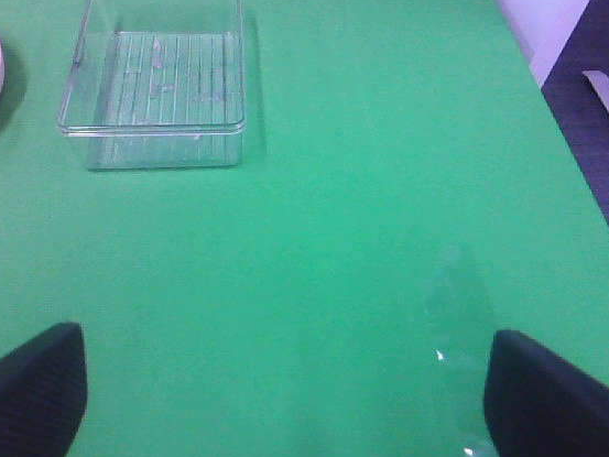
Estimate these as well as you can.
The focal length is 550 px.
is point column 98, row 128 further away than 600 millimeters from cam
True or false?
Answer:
false
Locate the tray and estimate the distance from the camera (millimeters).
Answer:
column 153, row 71, 489 millimeters
